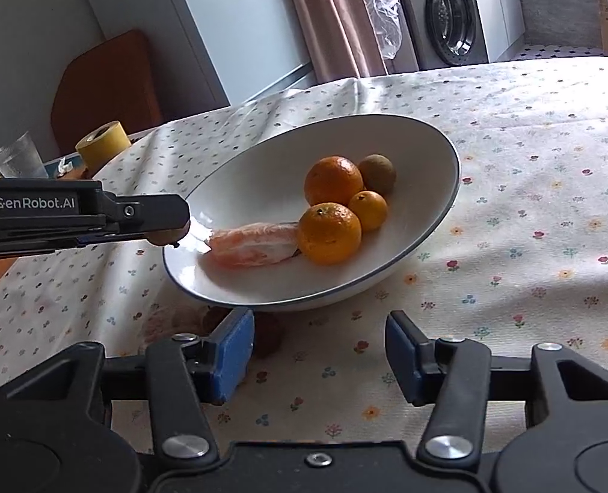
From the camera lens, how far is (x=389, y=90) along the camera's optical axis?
0.484m

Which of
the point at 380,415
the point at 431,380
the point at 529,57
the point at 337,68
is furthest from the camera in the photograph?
the point at 529,57

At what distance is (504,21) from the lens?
2077mm

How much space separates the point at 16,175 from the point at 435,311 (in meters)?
0.753

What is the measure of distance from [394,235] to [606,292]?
13.3 centimetres

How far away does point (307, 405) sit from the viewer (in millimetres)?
214

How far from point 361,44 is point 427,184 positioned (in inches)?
46.15

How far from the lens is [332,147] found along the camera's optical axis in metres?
0.362

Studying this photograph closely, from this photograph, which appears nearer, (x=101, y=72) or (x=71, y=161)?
(x=71, y=161)

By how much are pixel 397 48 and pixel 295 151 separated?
4.330 ft

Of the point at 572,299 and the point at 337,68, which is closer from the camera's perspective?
the point at 572,299

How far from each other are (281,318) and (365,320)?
52 millimetres

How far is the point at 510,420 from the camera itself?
0.166 m

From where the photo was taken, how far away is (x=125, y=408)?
9.54 inches

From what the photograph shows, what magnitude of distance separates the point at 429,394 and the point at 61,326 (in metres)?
0.338

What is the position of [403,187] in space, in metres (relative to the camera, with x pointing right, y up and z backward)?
(0.069, 0.041, -0.304)

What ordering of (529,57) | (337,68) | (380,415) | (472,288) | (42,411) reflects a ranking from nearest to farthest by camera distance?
(42,411) → (380,415) → (472,288) → (337,68) → (529,57)

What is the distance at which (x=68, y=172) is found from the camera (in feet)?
2.286

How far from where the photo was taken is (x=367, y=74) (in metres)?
1.320

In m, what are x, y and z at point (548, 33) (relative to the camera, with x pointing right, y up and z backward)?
(1.491, 1.274, -2.212)

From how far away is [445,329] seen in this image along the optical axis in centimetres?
22.0

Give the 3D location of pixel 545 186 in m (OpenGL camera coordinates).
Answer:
(0.164, 0.038, -0.271)

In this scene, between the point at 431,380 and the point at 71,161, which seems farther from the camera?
the point at 71,161
